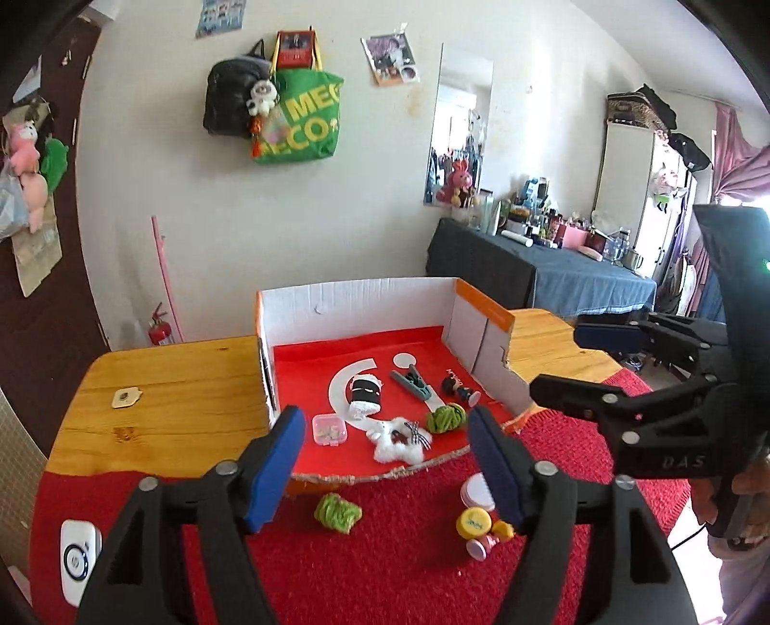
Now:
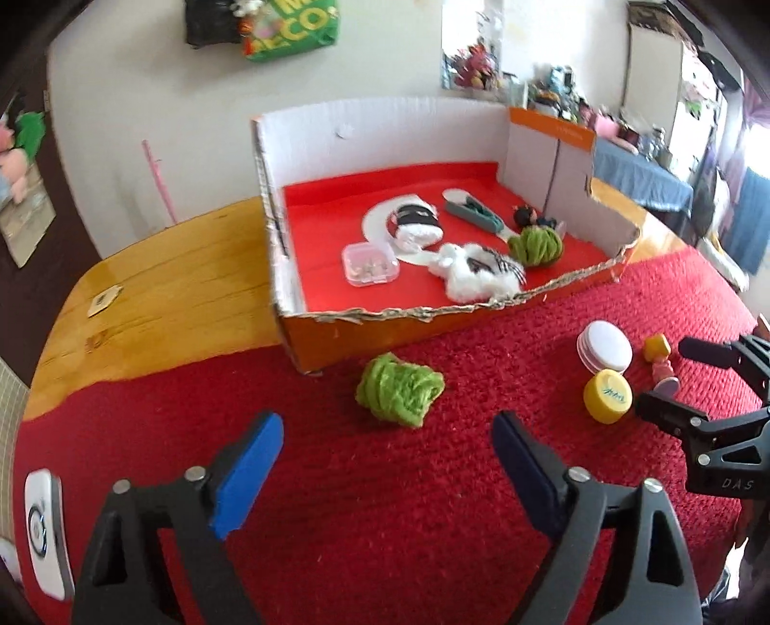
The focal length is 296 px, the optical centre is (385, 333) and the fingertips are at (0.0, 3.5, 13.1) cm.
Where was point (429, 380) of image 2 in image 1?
[352, 512]
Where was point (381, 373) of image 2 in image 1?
[328, 506]
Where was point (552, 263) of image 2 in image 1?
[456, 429]
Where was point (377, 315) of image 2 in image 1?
[326, 479]
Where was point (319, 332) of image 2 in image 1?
[297, 482]
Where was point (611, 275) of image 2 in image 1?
[513, 429]
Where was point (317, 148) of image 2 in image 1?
[301, 320]
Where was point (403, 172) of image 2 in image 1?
[366, 338]
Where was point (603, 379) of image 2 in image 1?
[470, 514]
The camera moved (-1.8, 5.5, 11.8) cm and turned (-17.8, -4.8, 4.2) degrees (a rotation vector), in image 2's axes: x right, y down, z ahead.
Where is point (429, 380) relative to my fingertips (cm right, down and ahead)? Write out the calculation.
Match in image 1: (352, 512)
Lens distortion: too large to triangulate
Depth ≈ 12.3 cm
Right of the camera = (x - centre x) × depth / focal length = (429 - 385) × 12.3 / 296 = 1.8 cm
Down from the camera = (y - centre y) × depth / focal length = (380 - 333) × 12.3 / 296 = 2.0 cm
Offset = (right, down, depth) - fingertips = (1.8, 2.0, 12.3) - (0.0, 3.5, 13.1) = (1.8, -1.5, -0.8) cm
Would closing now pinch that exact spot? maybe
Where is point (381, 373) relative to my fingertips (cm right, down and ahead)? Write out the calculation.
Match in image 1: (328, 506)
Lens distortion: too large to triangulate
Depth ≈ 12.1 cm
Right of the camera = (x - centre x) × depth / focal length = (381 - 385) × 12.1 / 296 = -0.2 cm
Down from the camera = (y - centre y) × depth / focal length = (373 - 333) × 12.1 / 296 = 1.6 cm
Offset = (right, down, depth) - fingertips = (-0.2, 1.6, 12.1) - (0.0, 3.5, 13.1) = (-0.2, -1.9, -1.0) cm
Would closing now pinch that exact spot? no
